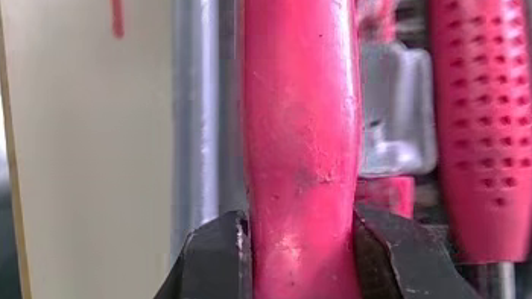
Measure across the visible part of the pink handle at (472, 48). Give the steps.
True size ≈ 2.1 cm
Edge pixels: (432, 51), (527, 44)
Apparent size = √((527 - 432)² + (51 - 44)²) = 95 px
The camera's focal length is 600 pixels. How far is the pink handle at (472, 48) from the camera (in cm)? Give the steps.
Distance = focal length · true size / apparent size = 600 · 2.1 / 95 = 13.3 cm
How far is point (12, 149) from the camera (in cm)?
15.3
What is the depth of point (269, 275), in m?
0.087
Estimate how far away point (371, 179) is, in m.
0.133
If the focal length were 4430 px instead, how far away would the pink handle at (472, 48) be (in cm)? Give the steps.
Distance = focal length · true size / apparent size = 4430 · 2.1 / 95 = 97.9 cm
